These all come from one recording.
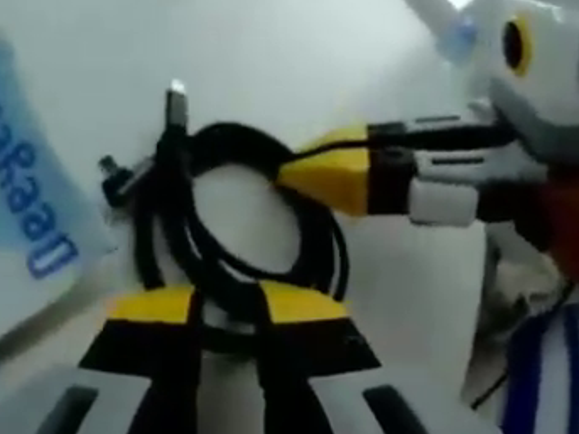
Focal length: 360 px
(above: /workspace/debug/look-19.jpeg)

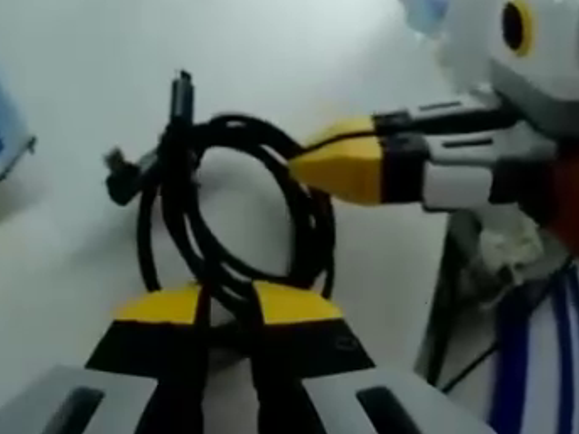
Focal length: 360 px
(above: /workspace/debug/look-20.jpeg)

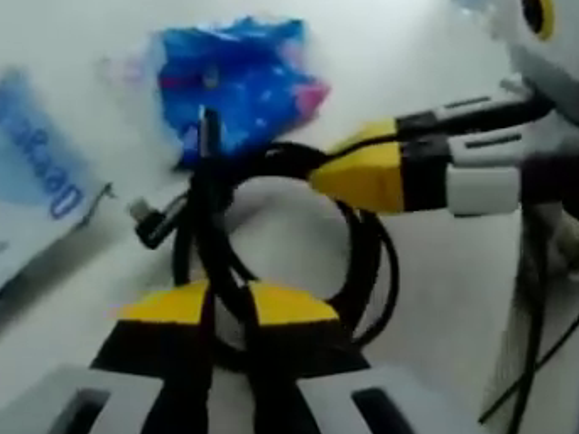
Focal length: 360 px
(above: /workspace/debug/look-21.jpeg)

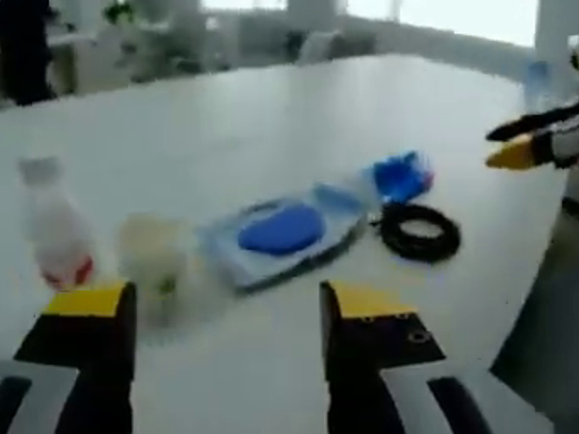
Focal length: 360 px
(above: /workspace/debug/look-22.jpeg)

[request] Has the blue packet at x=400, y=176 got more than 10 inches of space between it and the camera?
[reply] Yes
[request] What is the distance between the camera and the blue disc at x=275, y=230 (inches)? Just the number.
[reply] 17.3
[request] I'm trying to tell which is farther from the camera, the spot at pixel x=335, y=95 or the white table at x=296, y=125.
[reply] spot at pixel x=335, y=95
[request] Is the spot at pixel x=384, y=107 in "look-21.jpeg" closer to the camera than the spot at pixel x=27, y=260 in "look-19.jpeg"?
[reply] No
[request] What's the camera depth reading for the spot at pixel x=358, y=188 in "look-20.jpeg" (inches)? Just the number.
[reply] 6.3
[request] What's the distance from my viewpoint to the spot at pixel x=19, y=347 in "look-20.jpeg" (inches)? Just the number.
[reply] 3.6
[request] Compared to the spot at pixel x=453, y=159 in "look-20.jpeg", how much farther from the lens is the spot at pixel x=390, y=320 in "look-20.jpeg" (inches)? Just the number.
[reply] 3.9
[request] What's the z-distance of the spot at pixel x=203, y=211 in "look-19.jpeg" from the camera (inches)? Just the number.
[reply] 6.1
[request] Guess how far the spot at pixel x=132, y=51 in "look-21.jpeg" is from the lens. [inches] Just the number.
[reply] 7.9
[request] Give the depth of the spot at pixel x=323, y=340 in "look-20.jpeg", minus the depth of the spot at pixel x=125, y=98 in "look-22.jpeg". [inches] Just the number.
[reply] -33.4
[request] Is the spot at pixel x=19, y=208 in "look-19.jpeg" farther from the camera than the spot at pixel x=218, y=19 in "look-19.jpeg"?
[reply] No
